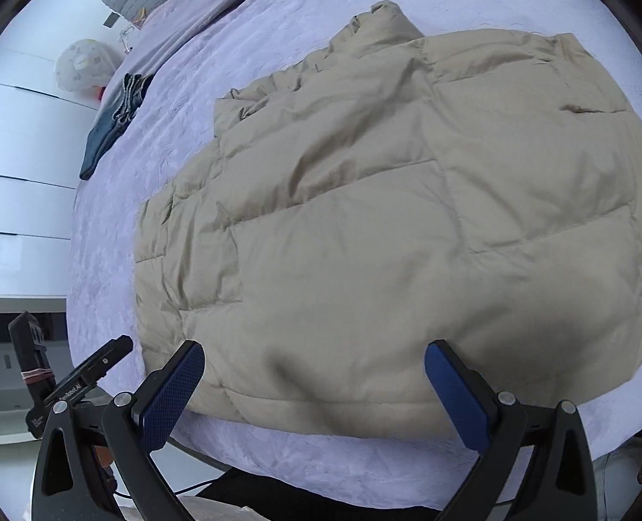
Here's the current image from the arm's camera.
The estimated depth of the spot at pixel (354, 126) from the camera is 15 cm.
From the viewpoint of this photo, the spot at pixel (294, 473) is 19 cm away.
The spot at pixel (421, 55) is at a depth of 13 cm.
